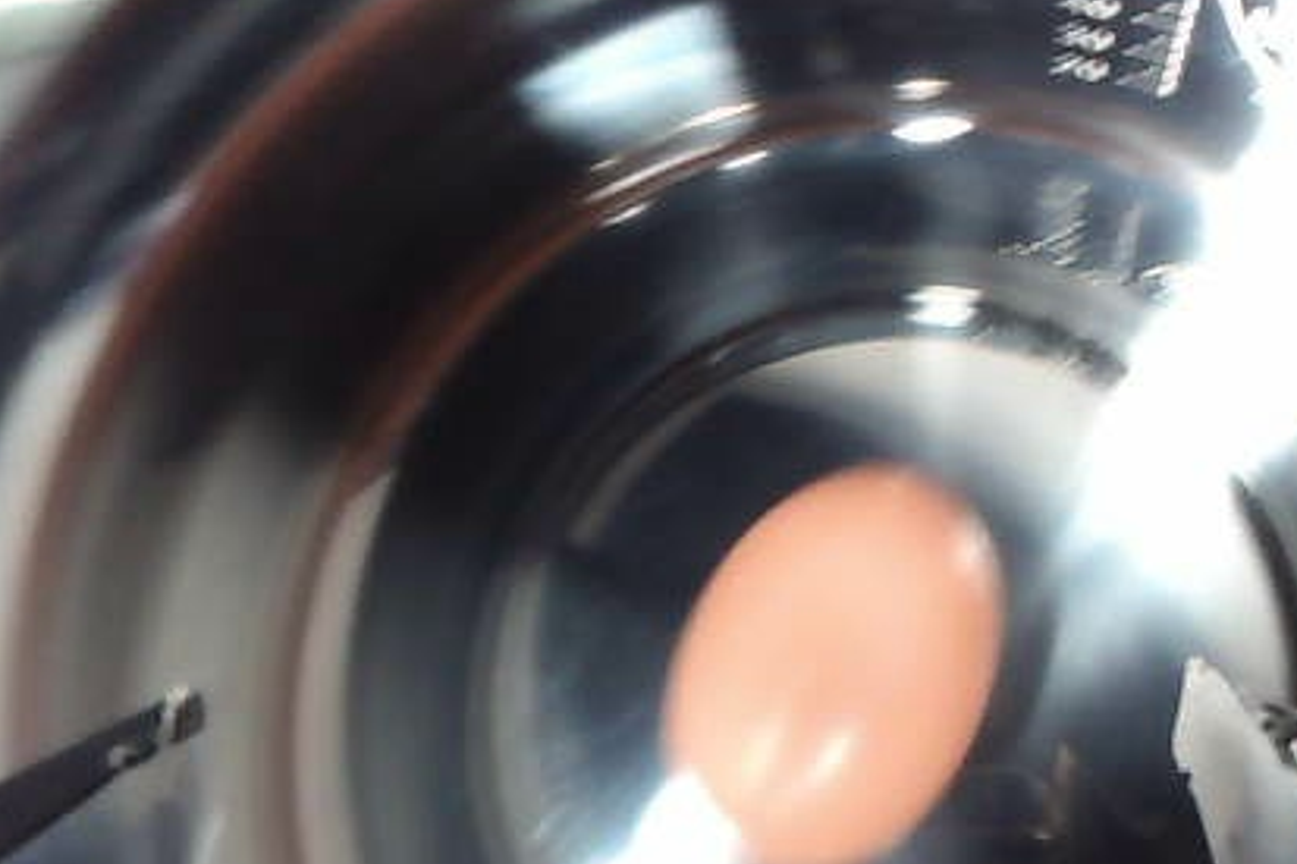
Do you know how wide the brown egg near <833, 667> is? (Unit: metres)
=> I'd say 0.042 m.
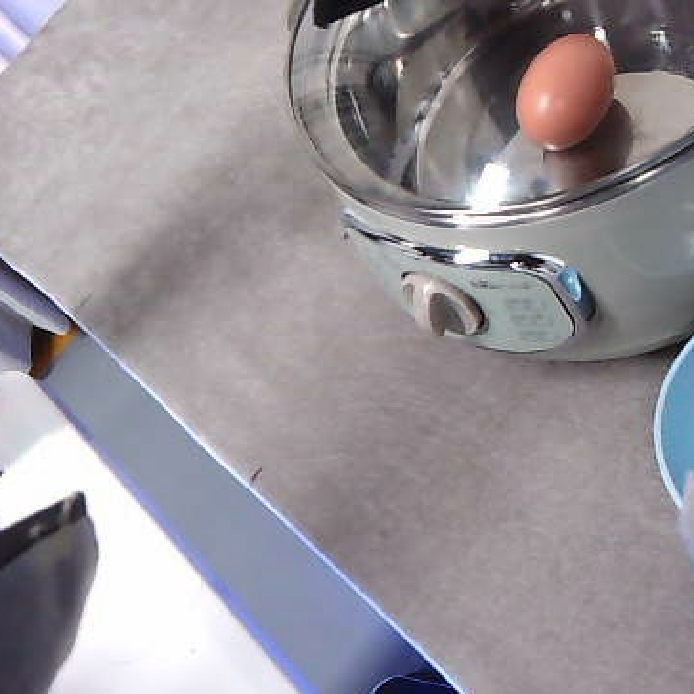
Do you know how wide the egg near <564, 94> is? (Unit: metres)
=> I'd say 0.043 m.
